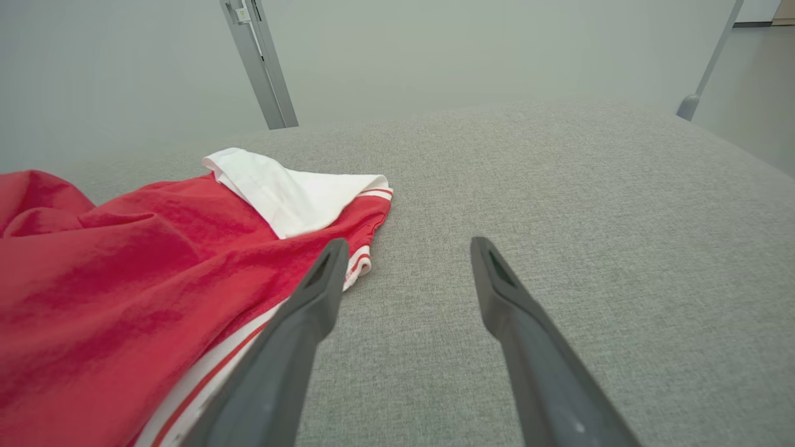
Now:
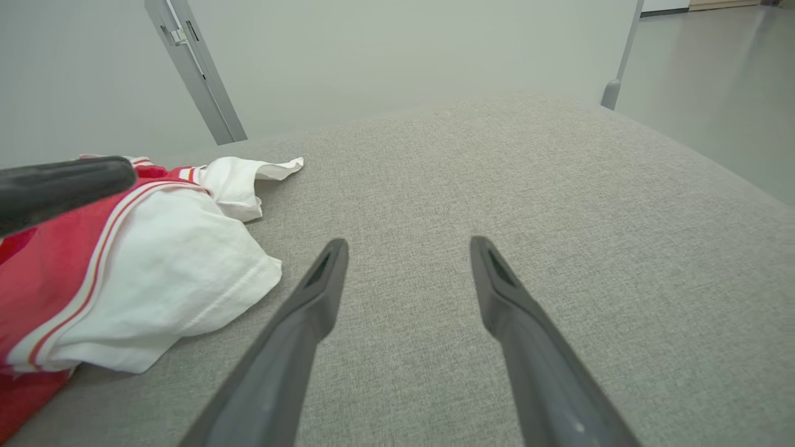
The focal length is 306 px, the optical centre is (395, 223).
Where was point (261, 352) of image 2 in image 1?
on the gripper
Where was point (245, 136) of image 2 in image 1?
[296, 123]
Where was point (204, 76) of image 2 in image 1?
[262, 57]
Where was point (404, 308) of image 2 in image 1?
[480, 343]
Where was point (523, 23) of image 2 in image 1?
[602, 24]
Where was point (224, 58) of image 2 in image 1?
[284, 40]
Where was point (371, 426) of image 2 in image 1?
out of view
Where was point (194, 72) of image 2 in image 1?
[254, 53]
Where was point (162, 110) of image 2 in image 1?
[219, 88]
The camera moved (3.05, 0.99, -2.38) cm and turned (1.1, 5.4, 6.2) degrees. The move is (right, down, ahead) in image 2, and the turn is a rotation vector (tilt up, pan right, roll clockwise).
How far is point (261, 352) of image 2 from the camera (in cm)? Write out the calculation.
Same point in image 1: it moves with the camera, so can't triangulate
Depth by eye ≈ 6.4 cm
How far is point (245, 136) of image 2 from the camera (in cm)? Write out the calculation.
Same point in image 1: (296, 123)
Lens distortion: small
Without the rotation = (296, 123) rotated by (-1.1, -5.4, -6.2) degrees = (253, 139)
Shift in x = 253 − 245 = 8 px, too small to triangulate
Depth by eye ≈ 71.5 cm
